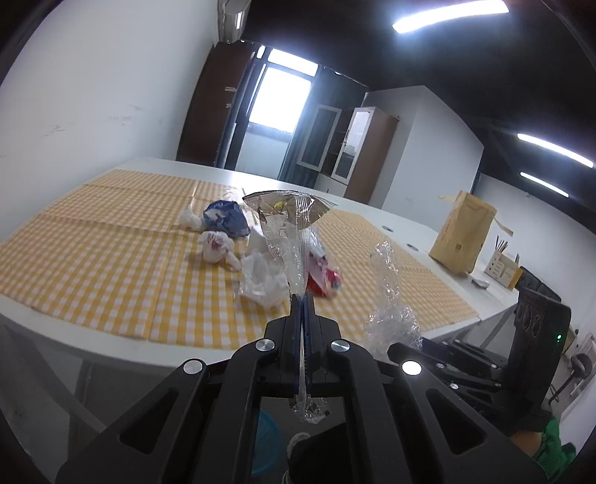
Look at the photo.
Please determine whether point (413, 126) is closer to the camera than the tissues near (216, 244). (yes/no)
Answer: No.
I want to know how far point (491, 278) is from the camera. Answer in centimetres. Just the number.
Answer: 102.8
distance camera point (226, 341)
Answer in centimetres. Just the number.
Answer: 24.2
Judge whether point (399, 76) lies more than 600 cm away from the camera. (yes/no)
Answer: No.
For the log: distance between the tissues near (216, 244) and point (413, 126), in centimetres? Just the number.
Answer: 297.2
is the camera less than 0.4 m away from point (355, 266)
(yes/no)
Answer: No.
